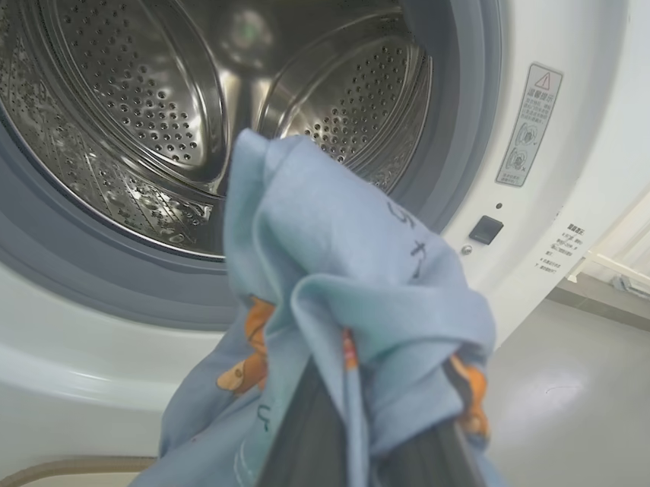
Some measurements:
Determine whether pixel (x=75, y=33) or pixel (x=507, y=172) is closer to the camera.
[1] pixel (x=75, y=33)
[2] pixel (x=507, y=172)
[2] pixel (x=507, y=172)

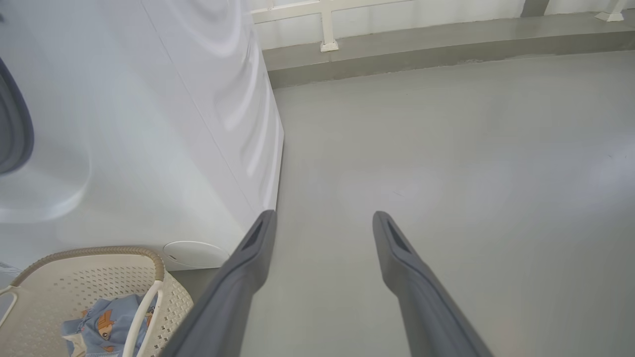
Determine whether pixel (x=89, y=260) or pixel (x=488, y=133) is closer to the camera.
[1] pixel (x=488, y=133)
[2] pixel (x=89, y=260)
[2] pixel (x=89, y=260)

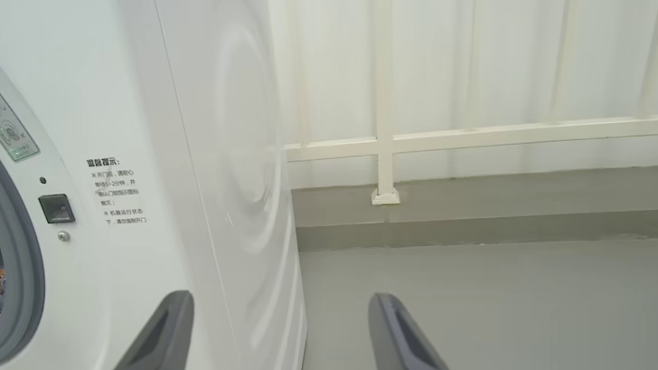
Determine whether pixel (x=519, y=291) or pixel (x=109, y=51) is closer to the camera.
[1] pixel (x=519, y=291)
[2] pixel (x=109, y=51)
[2] pixel (x=109, y=51)

